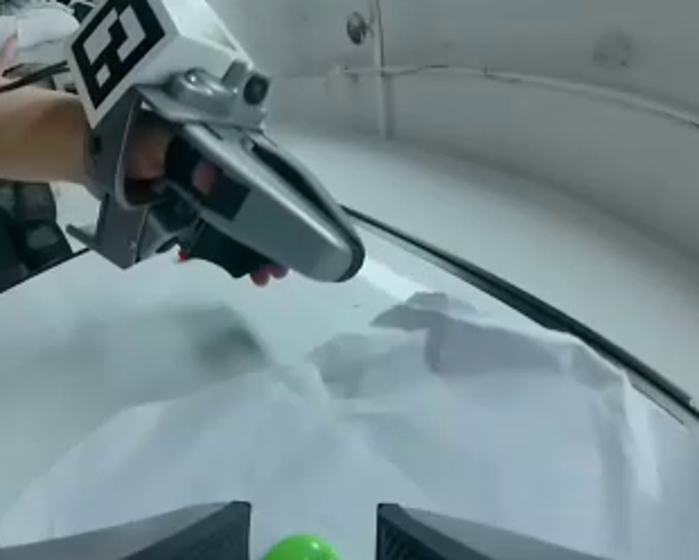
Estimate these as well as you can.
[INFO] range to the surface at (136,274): 33 cm.
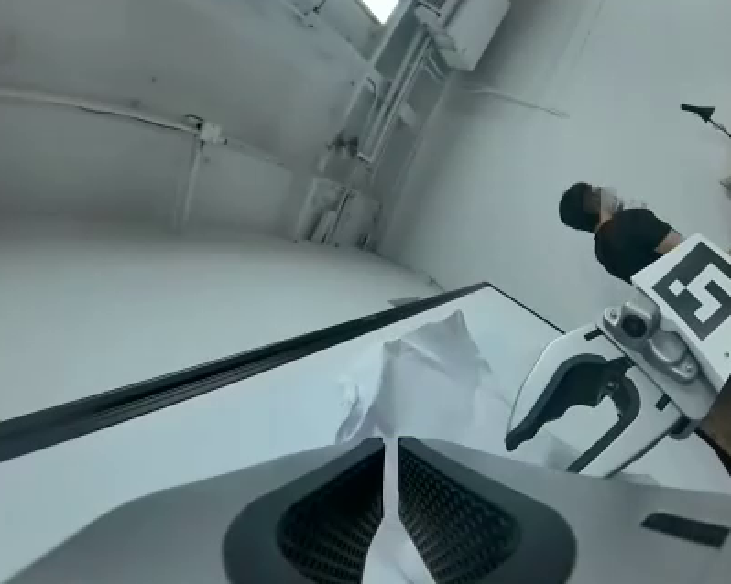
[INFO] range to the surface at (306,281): 139 cm.
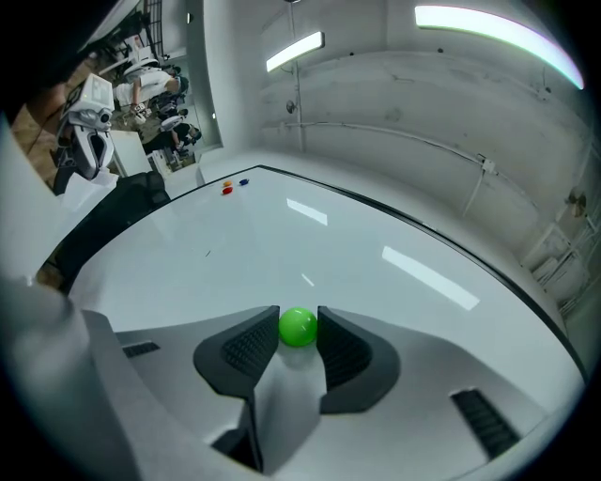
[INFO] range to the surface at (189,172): 242 cm.
